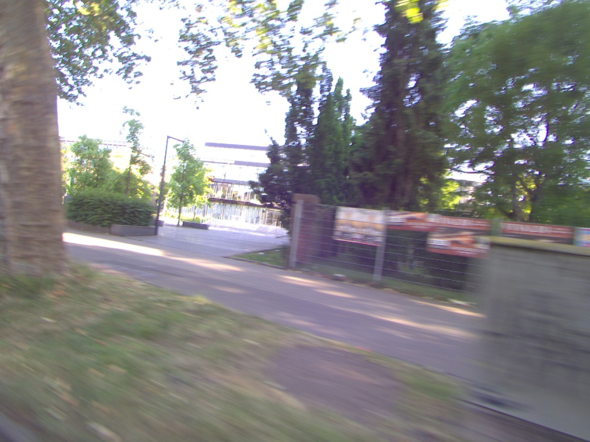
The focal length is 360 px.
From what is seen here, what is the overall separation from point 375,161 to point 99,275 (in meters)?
10.8

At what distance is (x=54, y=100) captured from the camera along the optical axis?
463 cm

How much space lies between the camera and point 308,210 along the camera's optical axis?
11333 mm

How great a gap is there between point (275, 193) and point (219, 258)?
20.7 feet

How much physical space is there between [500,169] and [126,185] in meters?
23.2

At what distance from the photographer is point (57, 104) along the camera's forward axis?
4.69 meters

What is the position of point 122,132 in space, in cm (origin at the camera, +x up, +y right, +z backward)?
(587, -1193, -2489)

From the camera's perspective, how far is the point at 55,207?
459 centimetres

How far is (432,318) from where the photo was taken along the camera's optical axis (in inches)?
254

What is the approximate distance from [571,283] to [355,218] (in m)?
7.27

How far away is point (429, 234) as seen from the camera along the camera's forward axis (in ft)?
34.2

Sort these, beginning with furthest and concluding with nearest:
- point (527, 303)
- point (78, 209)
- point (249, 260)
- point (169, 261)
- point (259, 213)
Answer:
point (259, 213) > point (78, 209) > point (249, 260) > point (169, 261) > point (527, 303)

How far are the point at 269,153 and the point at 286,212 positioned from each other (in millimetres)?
3003

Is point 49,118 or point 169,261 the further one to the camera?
point 169,261

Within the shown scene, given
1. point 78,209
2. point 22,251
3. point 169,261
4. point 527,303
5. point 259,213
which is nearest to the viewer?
point 527,303

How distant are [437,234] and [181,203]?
25.9m

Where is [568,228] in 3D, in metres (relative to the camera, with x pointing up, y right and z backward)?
(-0.18, 6.39, -8.72)

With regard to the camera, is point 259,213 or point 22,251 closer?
point 22,251

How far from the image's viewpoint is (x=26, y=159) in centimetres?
436

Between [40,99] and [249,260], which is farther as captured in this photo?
[249,260]

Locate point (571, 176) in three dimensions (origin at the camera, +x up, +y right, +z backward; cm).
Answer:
(111, 729, -988)

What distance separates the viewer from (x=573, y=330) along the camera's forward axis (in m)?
2.37

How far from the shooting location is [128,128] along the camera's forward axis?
24.4 meters
